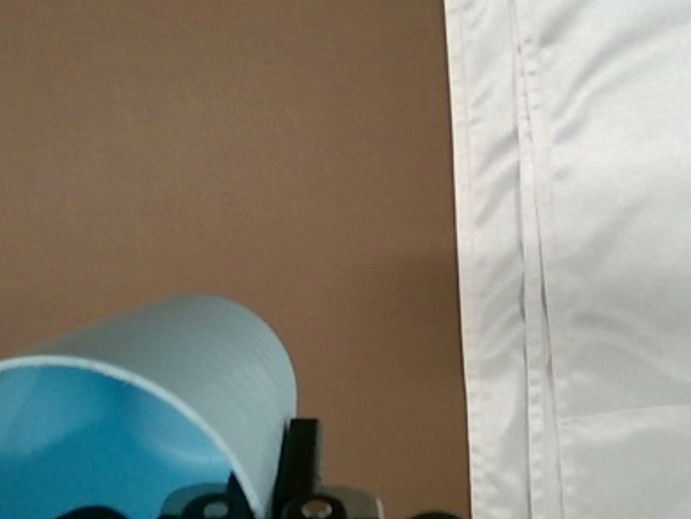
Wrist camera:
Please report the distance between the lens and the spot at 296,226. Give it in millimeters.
about 486 millimeters
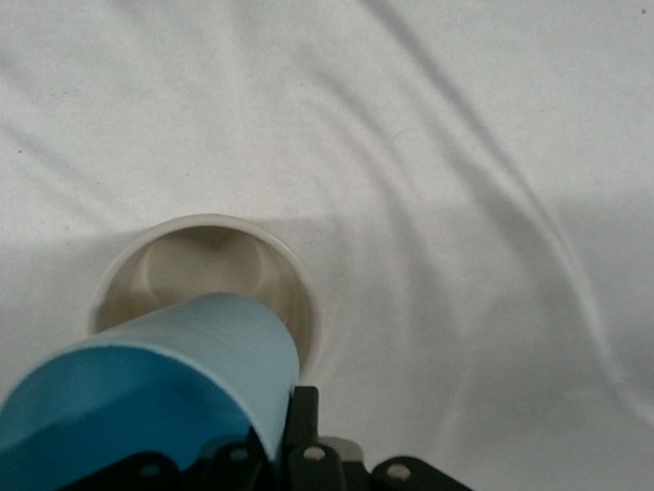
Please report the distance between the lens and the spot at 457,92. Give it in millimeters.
about 310 millimeters
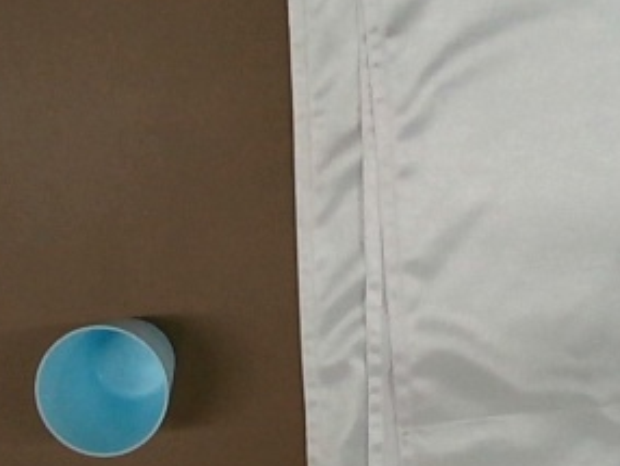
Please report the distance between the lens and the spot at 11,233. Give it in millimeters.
about 555 millimeters
